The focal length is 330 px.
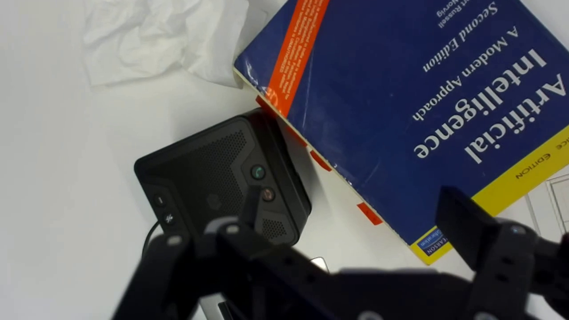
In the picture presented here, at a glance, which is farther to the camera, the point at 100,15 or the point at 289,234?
the point at 100,15

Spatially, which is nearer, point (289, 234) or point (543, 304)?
point (289, 234)

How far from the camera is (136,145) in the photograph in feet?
1.190

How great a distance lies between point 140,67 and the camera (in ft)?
1.108

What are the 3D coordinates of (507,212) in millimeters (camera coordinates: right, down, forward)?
(205, 47, 302)

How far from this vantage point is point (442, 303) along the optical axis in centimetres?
8.4

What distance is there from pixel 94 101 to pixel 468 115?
37.1 centimetres

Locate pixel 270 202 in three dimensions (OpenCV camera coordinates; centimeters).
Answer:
(-1.3, 3.3, 26.9)

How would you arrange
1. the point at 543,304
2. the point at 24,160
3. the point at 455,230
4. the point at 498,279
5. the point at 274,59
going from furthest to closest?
the point at 24,160 > the point at 543,304 > the point at 274,59 > the point at 455,230 > the point at 498,279

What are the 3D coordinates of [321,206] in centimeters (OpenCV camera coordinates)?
(3.6, 4.6, 33.8)

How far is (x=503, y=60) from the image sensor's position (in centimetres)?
24.2

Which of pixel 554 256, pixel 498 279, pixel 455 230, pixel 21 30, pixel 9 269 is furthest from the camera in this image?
pixel 9 269

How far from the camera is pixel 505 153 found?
0.834 feet

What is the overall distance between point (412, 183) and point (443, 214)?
0.401 feet

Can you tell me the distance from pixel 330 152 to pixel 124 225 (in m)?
0.269

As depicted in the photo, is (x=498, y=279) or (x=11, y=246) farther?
(x=11, y=246)

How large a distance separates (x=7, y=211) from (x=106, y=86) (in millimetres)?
225

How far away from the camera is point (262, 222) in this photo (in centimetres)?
27.2

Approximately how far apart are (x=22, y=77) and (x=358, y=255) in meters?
0.426

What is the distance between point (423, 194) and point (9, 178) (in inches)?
18.78

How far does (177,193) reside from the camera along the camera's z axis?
284mm

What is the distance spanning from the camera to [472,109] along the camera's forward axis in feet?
0.828

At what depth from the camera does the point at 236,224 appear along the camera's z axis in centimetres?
11.9
